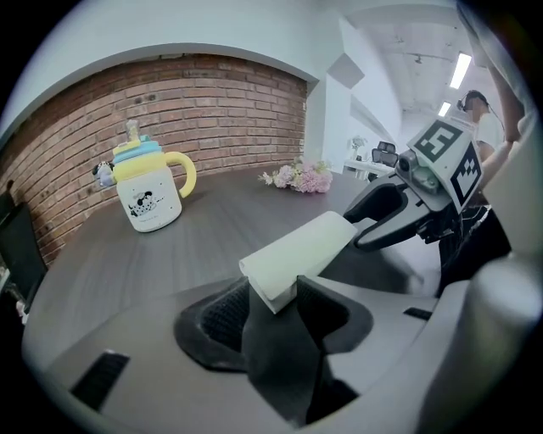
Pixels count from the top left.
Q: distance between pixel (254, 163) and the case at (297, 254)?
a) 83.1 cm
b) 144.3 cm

a) 83.1 cm

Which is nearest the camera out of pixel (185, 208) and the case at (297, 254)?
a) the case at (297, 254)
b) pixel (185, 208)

a) the case at (297, 254)

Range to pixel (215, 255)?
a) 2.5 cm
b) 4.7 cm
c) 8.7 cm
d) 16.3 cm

d) 16.3 cm

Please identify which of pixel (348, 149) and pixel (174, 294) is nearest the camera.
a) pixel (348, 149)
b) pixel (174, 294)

b) pixel (174, 294)

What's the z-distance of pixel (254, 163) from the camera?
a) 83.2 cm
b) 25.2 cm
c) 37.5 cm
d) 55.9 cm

a) 83.2 cm

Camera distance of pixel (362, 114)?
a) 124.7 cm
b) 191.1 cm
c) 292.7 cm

a) 124.7 cm

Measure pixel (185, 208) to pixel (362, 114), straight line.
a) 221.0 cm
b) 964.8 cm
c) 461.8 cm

a) 221.0 cm

